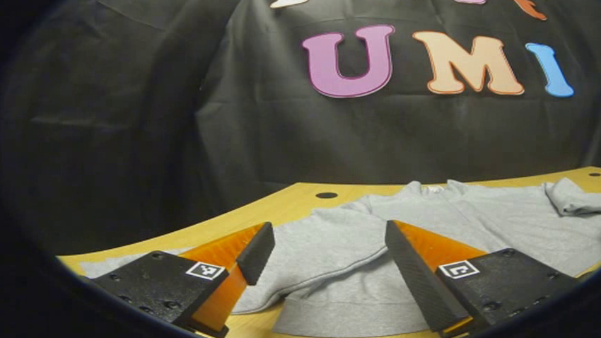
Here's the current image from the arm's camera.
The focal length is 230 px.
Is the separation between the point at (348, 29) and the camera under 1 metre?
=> Yep
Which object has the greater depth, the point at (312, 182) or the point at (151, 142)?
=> The point at (312, 182)
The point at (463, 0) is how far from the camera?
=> 0.463 metres
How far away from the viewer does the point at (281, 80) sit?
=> 0.722 metres
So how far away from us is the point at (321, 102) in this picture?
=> 0.716 metres
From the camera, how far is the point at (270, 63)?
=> 0.720 metres
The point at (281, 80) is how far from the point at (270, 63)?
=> 0.089 metres
